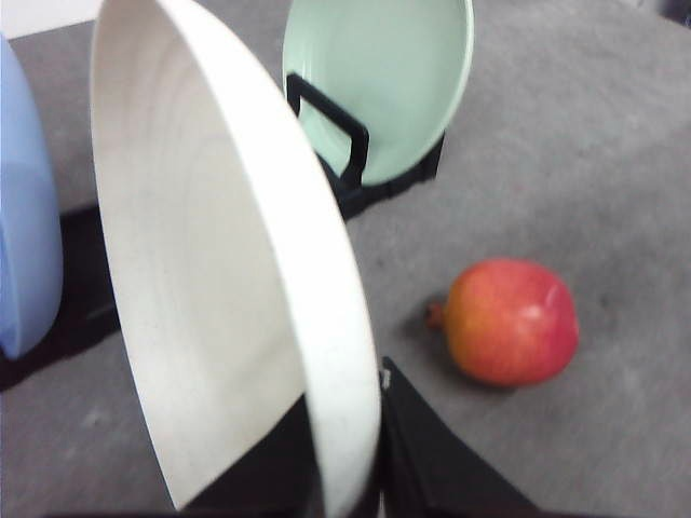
Estimate depth: the white plate at (228, 292). Give it in centimeters. Roughly is fine. Spell it out. Answer: nineteen centimetres
how much further is the surface at (486, 62) than the surface at (175, 383) from the cam
Give it in centimeters. Roughly is fine. Spell it out. Answer: thirty-seven centimetres
the depth at the surface at (62, 322), in centimeters? Roughly is fine. Spell it out. Answer: thirty-one centimetres
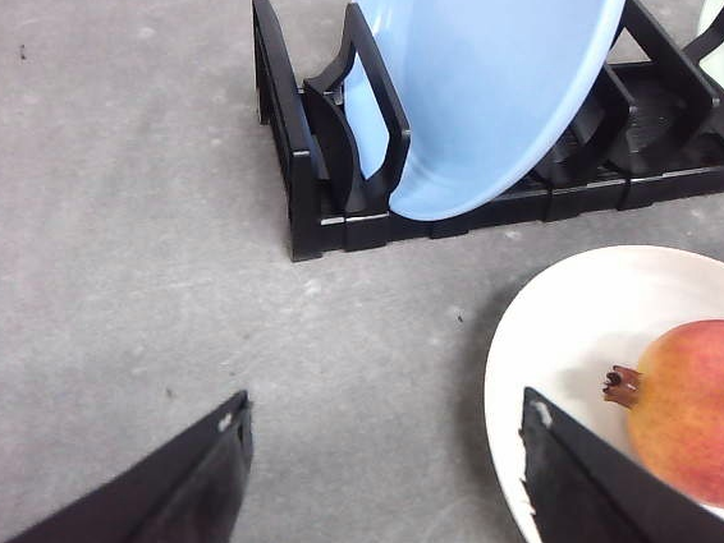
Estimate depth: the surface at (202, 496). Give it in centimeters. Roughly is fine. Spell it out. Answer: ten centimetres
the depth at the blue plate at (487, 79), in centimeters? Roughly is fine. Spell it out. Answer: twenty-nine centimetres
